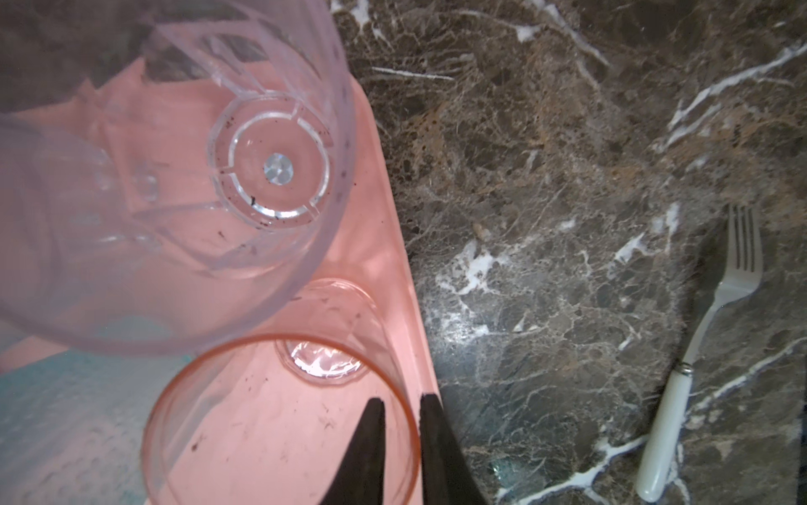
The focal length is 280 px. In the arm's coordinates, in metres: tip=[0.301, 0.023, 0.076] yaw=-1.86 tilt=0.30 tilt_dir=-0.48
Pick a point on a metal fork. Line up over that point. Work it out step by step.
Metal fork: pixel (738, 285)
Spot straight below the gripper: (393, 328)
Offset right in the picture ≈ 0.194 m
Offset up in the picture ≈ 0.020 m
Picture right, in the arm's axes = (cos(yaw), sin(yaw)) = (cos(-1.86), sin(-1.86)) = (-0.285, -0.958)
Picture up, in the arm's axes = (-sin(yaw), cos(yaw)) = (0.958, -0.285)
Move = offset right · picture right + offset up · picture up = 0.194 · (-0.285, -0.958) + 0.020 · (0.958, -0.285) = (-0.036, -0.192) m
New position = tip + move = (0.301, 0.023) + (-0.036, -0.192) = (0.265, -0.169) m
Length of the move = √((-0.036)² + (-0.192)²) = 0.195 m
Lined up before the move (within 0.02 m)? 0.195 ≥ 0.02, so no
